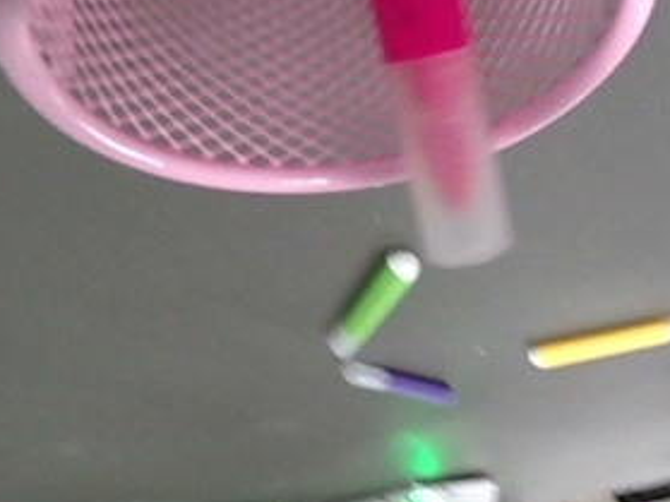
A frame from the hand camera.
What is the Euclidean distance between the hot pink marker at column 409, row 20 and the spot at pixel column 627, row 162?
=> 28.1 cm
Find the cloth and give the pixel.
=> Cloth not visible
